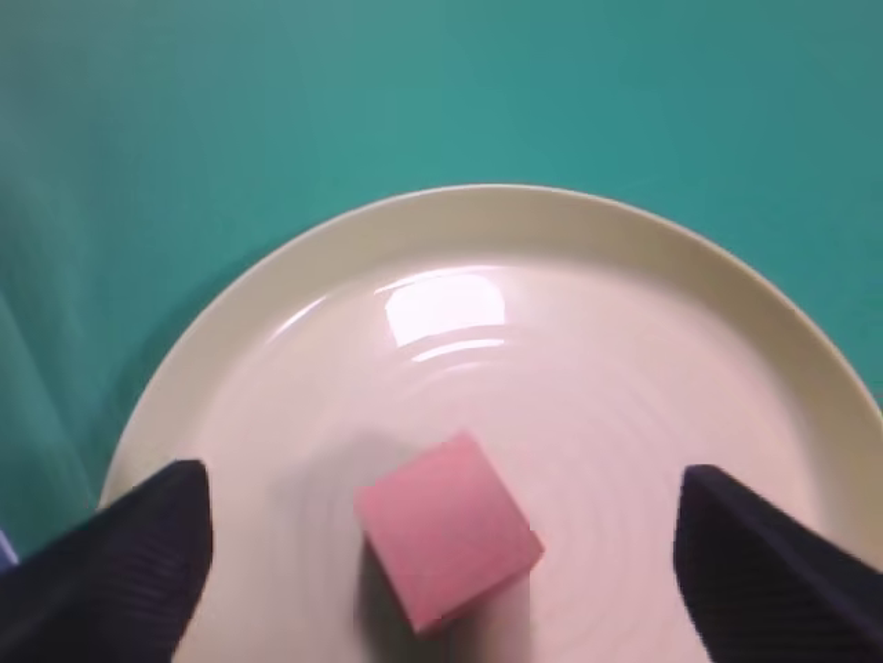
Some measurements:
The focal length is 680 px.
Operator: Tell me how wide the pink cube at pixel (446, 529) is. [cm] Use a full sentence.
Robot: In reality, the pink cube at pixel (446, 529) is 3.0 cm wide.
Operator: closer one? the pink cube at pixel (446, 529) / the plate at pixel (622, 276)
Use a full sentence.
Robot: Comparing the pink cube at pixel (446, 529) with the plate at pixel (622, 276), the nearer to the camera is the pink cube.
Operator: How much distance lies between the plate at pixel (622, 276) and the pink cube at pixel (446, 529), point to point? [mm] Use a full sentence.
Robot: The direct distance between the plate at pixel (622, 276) and the pink cube at pixel (446, 529) works out to 101 mm.
